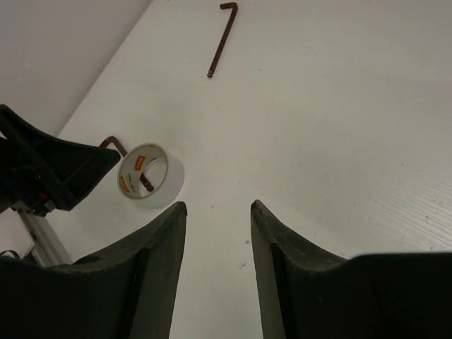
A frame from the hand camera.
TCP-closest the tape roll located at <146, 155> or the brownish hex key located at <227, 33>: The tape roll
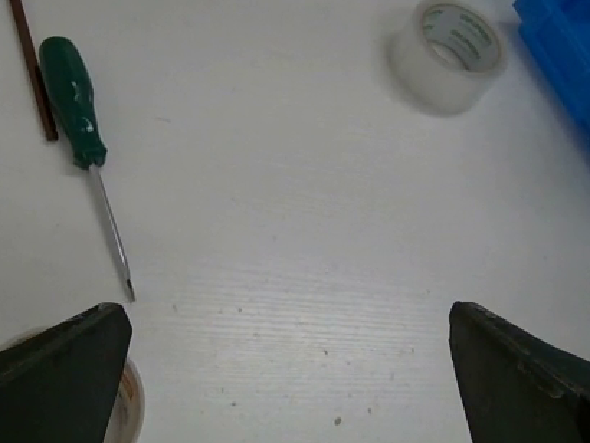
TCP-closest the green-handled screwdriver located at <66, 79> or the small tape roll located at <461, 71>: The green-handled screwdriver
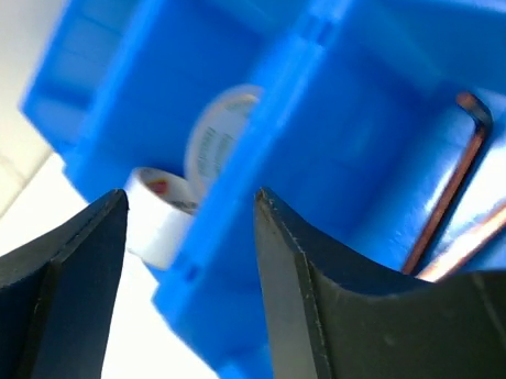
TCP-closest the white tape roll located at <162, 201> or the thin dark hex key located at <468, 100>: The white tape roll
